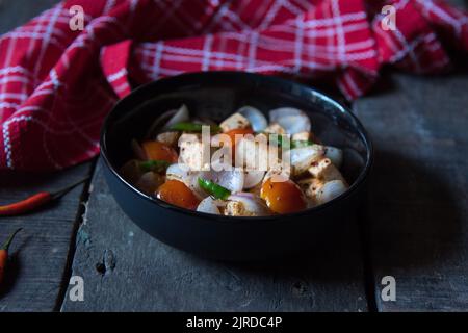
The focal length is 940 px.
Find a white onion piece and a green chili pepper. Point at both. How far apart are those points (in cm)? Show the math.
White onion piece: at (226, 178), depth ≈ 52.3 cm
Green chili pepper: at (193, 127), depth ≈ 56.4 cm
Difference across the image ≈ 3.6 cm
Depth difference = 56.4 - 52.3 = 4.1 cm
Total distance = sqrt(difference across the image^2 + depth difference^2) = sqrt(3.6^2 + 4.1^2) = 5.5 cm
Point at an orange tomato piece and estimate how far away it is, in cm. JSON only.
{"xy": [283, 197], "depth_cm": 50.0}
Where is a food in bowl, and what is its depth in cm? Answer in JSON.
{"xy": [237, 163], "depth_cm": 53.9}
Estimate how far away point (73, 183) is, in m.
0.570
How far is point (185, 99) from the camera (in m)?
0.587
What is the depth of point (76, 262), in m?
0.512
